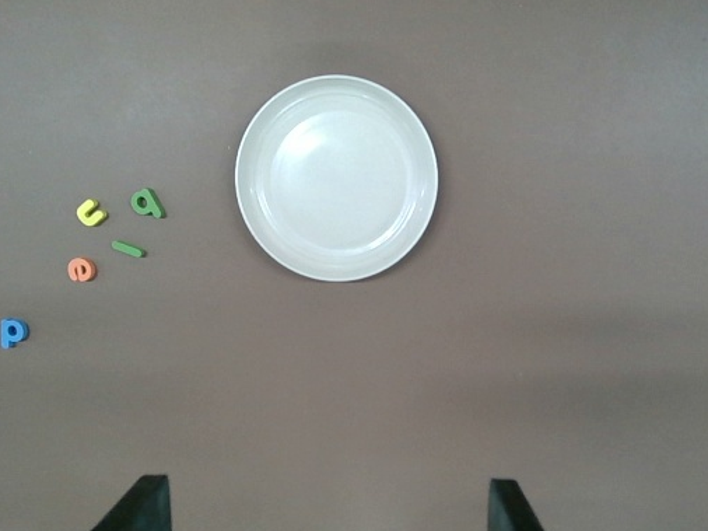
Question: How far off is point column 81, row 48 from point column 35, row 86 (mm)? Reply in plain English.
Answer: The distance separating point column 35, row 86 and point column 81, row 48 is roughly 63 millimetres.

Question: Along the viewing direction, how far away is point column 35, row 86 (mm)? Reply in plain English.
Answer: Looking through the camera, point column 35, row 86 is about 565 millimetres away.

Question: What distance is point column 315, row 419 from the camera at (mm)? Reply in plain English.
Answer: The estimated depth of point column 315, row 419 from the camera is 604 millimetres.

Question: Tell me the distance between the camera and point column 433, row 493. I need it in mm. Reply in plain English.
Answer: Point column 433, row 493 lies at roughly 610 millimetres from the camera.

Question: Camera distance of point column 343, row 247 (mm)? Reply in plain English.
Answer: The scene depth at point column 343, row 247 is 568 millimetres.

Question: What is the distance between the camera and point column 81, row 48 (mm)? Reply in plain English.
Answer: Point column 81, row 48 sits 557 millimetres from the camera.

Question: Give me the depth of point column 630, row 289. I need it in mm. Reply in plain English.
Answer: The distance from the camera to point column 630, row 289 is 562 millimetres.

